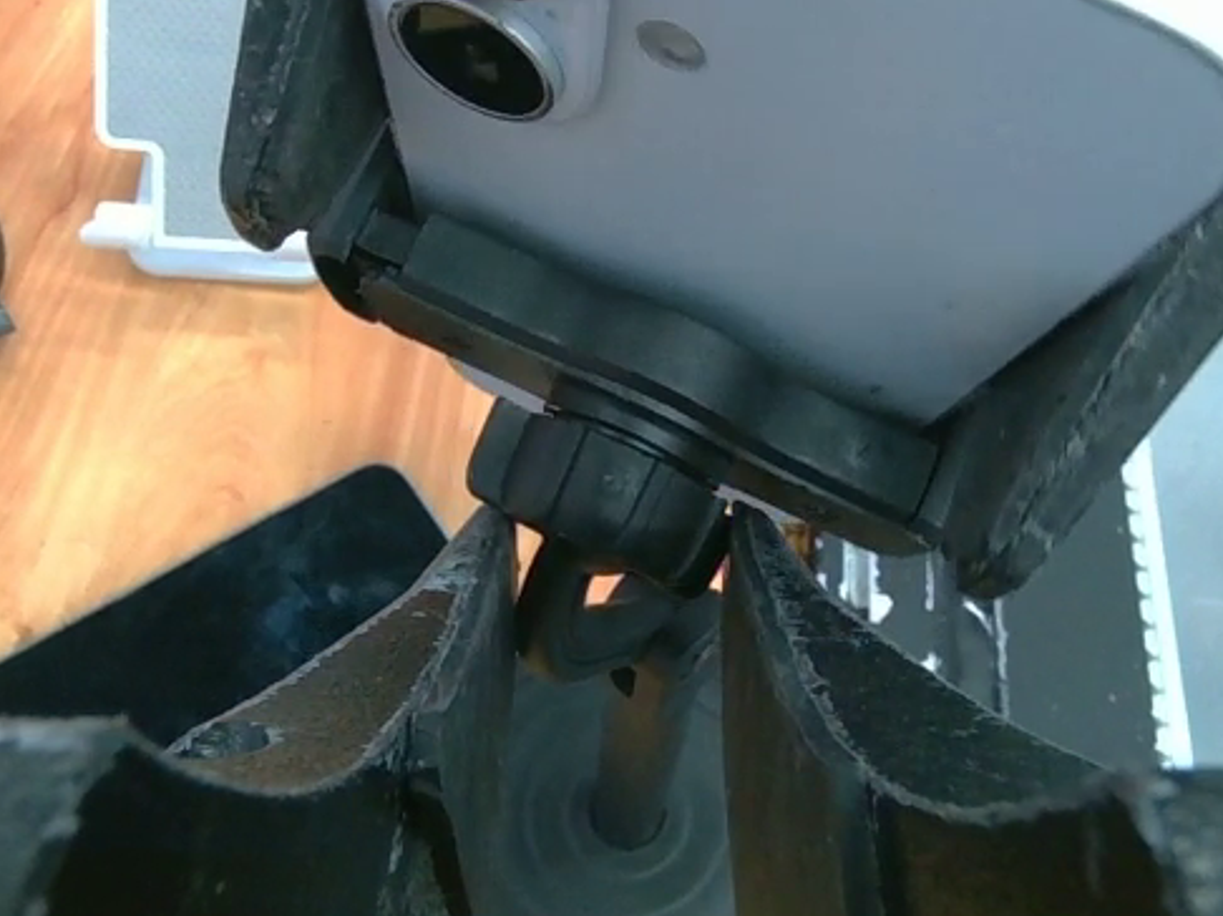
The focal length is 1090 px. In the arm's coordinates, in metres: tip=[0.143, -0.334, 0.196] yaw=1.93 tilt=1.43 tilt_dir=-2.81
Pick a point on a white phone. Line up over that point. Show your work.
White phone: pixel (859, 89)
Spot straight below the gripper: (623, 527)
Gap right in the image ≈ 0.005 m
Gap up in the image ≈ -0.001 m
Image right, in the arm's axes = (cos(yaw), sin(yaw)) = (cos(1.93), sin(1.93)) = (-0.352, 0.936)
Image up, in the arm's axes = (-sin(yaw), cos(yaw)) = (-0.936, -0.352)
Move = gap right × image right + gap up × image up = 0.005 × (-0.352, 0.936) + (-0.001) × (-0.936, -0.352) = (-0.001, 0.005) m
New position = tip + move = (0.143, -0.334) + (-0.001, 0.005) = (0.142, -0.329) m
Distance to move = √((-0.001)² + 0.005²) = 0.005 m
Lined up already (within 0.02 m)? 0.005 < 0.02, so yes
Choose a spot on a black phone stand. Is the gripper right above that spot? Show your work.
Black phone stand: pixel (658, 378)
Spot straight below the gripper: (623, 527)
Gap right in the image ≈ -0.003 m
Gap up in the image ≈ -0.001 m
Image right, in the arm's axes = (cos(yaw), sin(yaw)) = (cos(1.93), sin(1.93)) = (-0.352, 0.936)
Image up, in the arm's axes = (-sin(yaw), cos(yaw)) = (-0.936, -0.352)
Move = gap right × image right + gap up × image up = -0.003 × (-0.352, 0.936) + (-0.001) × (-0.936, -0.352) = (0.002, -0.002) m
New position = tip + move = (0.143, -0.334) + (0.002, -0.002) = (0.145, -0.336) m
Distance to move = √(0.002² + (-0.002)²) = 0.003 m
Lined up (within 0.02 m)? 0.003 < 0.02, so yes
